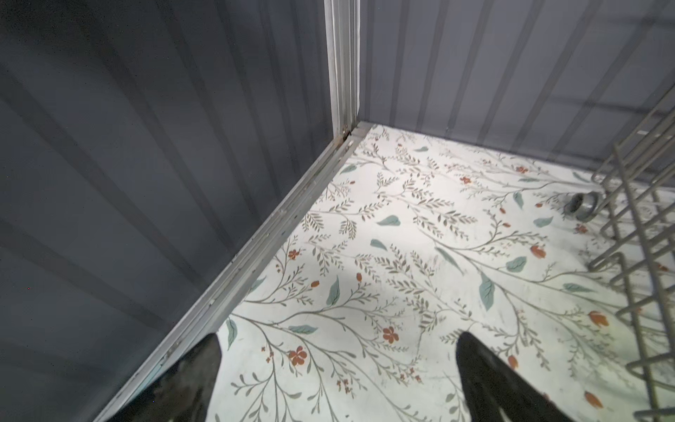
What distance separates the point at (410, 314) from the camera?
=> Looks like 9.5 inches.
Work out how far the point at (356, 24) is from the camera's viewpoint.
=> About 15.8 inches.
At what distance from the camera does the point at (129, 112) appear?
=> Estimated at 7.4 inches.
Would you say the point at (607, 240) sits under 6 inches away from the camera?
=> No
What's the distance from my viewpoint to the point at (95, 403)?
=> 9.1 inches from the camera.
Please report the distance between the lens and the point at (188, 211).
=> 10.3 inches.
